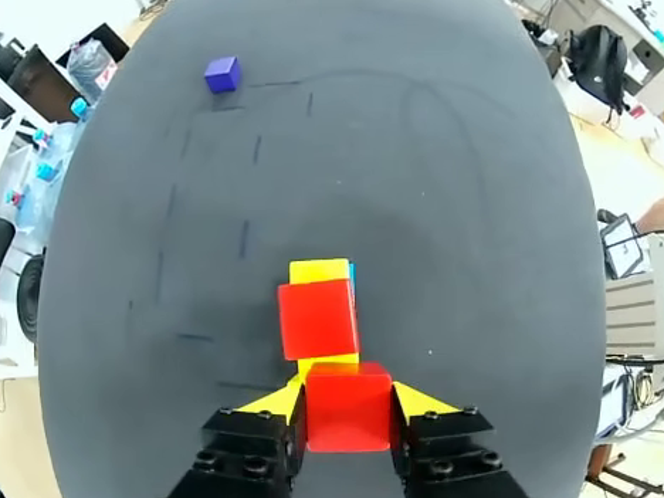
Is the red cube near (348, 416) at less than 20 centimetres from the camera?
yep

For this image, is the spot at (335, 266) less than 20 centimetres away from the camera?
yep

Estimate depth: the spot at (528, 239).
Close to 24.3 centimetres.

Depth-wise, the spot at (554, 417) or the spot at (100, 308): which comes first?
The spot at (554, 417) is nearer.

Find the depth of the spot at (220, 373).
It's 21.9 centimetres away.

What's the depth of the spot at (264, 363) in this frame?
It's about 22.1 centimetres away.

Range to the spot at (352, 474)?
It's about 19.5 centimetres away.

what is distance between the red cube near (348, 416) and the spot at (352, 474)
Roughly 16.5 centimetres in a straight line.

